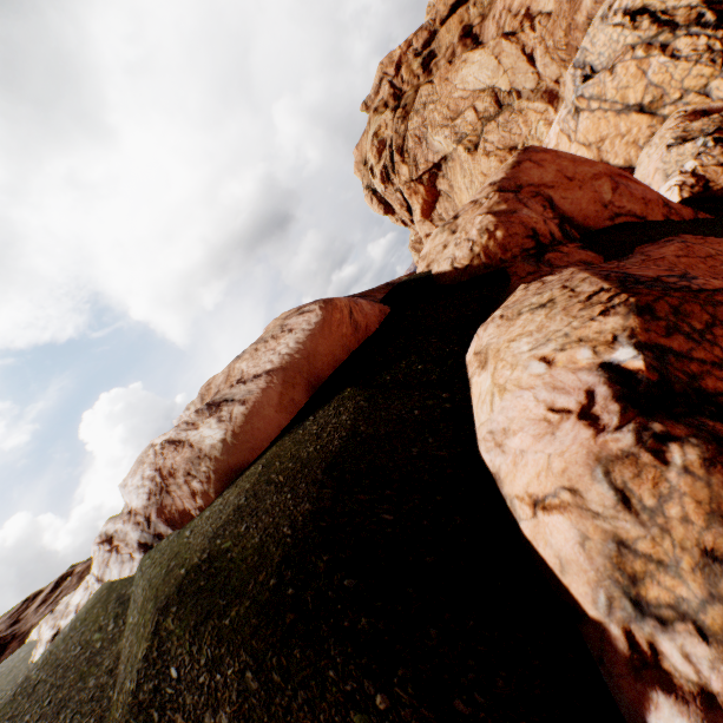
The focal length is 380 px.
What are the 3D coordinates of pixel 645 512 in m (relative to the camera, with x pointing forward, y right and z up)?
(2.45, 1.83, -0.97)

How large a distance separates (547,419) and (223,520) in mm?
3689

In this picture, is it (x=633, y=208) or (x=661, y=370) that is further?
(x=633, y=208)

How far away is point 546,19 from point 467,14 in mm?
8932

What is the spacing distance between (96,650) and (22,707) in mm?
801

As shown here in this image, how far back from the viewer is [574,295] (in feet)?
12.6

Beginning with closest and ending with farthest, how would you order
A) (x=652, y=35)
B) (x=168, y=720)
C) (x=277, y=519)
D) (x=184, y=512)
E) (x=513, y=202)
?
1. (x=168, y=720)
2. (x=277, y=519)
3. (x=184, y=512)
4. (x=513, y=202)
5. (x=652, y=35)

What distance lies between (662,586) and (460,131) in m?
39.3

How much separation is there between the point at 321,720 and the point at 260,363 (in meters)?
5.21

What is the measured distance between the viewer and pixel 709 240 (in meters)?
6.52

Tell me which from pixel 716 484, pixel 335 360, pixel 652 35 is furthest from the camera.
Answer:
pixel 652 35

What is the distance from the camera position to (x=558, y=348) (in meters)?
3.51

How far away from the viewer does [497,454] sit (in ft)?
11.9

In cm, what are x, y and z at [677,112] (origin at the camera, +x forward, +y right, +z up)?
(1926, 1620, 1278)

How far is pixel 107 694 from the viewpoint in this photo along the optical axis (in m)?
3.58

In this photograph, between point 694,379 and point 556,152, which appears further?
point 556,152

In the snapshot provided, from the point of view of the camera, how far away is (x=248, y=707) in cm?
276

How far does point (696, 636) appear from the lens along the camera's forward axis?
7.16ft

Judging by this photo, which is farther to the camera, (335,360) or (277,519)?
(335,360)

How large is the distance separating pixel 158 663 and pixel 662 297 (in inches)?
211

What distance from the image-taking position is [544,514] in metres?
2.94

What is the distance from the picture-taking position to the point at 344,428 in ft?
15.7

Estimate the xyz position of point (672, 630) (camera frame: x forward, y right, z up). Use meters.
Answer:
(2.26, 1.83, -1.58)
